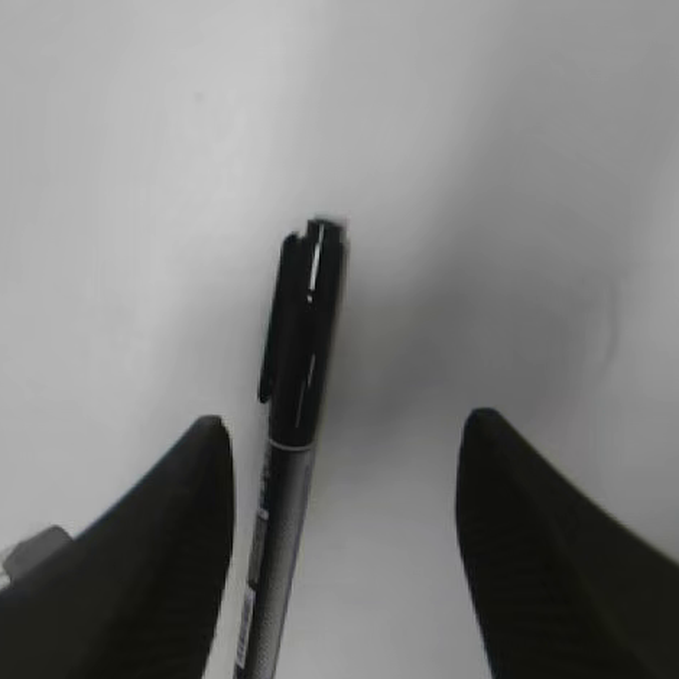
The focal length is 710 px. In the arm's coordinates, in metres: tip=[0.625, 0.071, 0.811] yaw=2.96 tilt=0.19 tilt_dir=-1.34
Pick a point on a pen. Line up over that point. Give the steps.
Pen: pixel (308, 289)
Spot straight below the gripper: (357, 388)
Error right in the picture ≈ -0.010 m
Error up in the picture ≈ 0.024 m
Picture right, in the arm's axes = (cos(yaw), sin(yaw)) = (cos(2.96), sin(2.96)) = (-0.984, 0.181)
Picture up, in the arm's axes = (-sin(yaw), cos(yaw)) = (-0.181, -0.984)
Move = error right * picture right + error up * picture up = -0.010 * (-0.984, 0.181) + 0.024 * (-0.181, -0.984) = (0.005, -0.025) m
Target = tip + move = (0.625, 0.071) + (0.005, -0.025) = (0.630, 0.046) m
Distance to move = sqrt(0.005^2 + (-0.025)^2) = 0.025 m
Already lined up (within 0.02 m)? 0.025 >= 0.02, so no
